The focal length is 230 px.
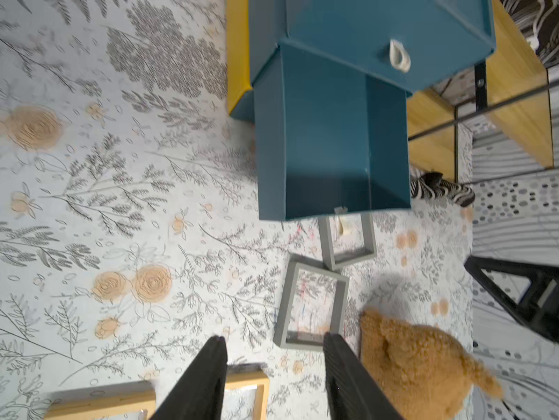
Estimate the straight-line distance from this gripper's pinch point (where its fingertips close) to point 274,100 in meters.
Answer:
0.191

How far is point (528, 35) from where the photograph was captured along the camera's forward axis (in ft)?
1.597

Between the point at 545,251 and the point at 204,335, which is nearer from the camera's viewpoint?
the point at 204,335

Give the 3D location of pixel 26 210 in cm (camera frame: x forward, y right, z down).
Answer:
(21.4, -24.2, 0.0)

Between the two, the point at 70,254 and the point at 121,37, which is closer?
the point at 70,254

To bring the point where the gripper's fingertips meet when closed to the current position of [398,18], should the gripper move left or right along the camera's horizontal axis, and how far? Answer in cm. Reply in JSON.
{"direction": "right", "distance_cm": 9.7}

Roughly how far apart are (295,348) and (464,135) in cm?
75.6

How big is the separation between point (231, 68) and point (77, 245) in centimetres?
26.1

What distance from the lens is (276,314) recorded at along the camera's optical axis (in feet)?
1.119

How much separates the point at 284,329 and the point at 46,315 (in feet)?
0.871

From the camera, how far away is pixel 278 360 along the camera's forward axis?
13.20 inches

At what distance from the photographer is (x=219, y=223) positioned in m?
0.308

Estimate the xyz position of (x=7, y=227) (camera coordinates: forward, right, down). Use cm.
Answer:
(20.6, -25.2, 1.5)

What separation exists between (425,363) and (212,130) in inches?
16.73

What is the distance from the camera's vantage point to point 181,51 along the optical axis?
0.301 meters

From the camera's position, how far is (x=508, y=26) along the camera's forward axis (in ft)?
1.397

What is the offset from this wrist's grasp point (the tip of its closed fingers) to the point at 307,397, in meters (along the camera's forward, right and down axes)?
(0.260, 0.045, 0.215)

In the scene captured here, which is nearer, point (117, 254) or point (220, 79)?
point (117, 254)

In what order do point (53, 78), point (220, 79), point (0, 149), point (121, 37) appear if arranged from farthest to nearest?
point (220, 79) → point (121, 37) → point (53, 78) → point (0, 149)

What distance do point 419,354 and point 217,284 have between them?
30.4 cm

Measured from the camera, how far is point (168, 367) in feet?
0.865

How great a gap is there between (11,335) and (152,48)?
315 mm

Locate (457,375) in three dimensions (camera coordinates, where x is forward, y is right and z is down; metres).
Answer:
(0.328, 0.243, 0.213)

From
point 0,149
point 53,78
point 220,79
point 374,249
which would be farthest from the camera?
point 374,249

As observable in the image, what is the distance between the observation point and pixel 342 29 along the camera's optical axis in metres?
0.195

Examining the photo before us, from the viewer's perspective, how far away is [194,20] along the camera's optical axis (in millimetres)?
313

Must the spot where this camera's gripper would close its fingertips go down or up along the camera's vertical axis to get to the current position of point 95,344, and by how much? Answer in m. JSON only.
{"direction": "down", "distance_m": 0.078}
